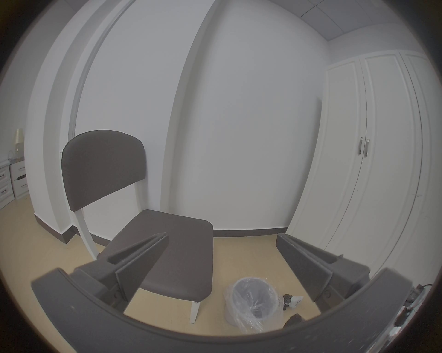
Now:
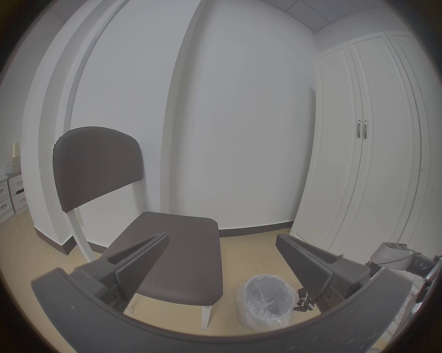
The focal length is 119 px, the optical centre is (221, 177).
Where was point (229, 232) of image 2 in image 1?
[223, 232]
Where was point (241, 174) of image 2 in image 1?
[240, 178]
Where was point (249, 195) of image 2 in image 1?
[246, 199]
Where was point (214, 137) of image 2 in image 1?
[216, 141]
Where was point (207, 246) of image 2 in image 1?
[201, 247]
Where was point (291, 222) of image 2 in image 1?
[285, 228]
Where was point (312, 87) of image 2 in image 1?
[318, 97]
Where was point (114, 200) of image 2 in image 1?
[117, 196]
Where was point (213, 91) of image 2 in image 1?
[219, 95]
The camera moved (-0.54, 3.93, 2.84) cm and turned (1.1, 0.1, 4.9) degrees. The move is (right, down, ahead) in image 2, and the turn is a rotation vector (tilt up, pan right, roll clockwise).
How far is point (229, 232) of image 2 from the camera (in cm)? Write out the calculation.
In image 1: (223, 232)
Lens distortion: small
Corrected for the turn = (223, 232) rotated by (-1.1, -0.1, -4.9) degrees = (228, 234)
Disparity in y = 234 - 232 = 2 px, too small to triangulate
Depth by eye ≈ 103.9 cm
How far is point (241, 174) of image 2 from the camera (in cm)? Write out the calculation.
In image 1: (240, 178)
Lens distortion: small
Corrected for the turn = (240, 178) rotated by (-1.1, -0.1, -4.9) degrees = (240, 179)
Disparity in y = 179 - 174 = 5 px, too small to triangulate
Depth by eye ≈ 93.5 cm
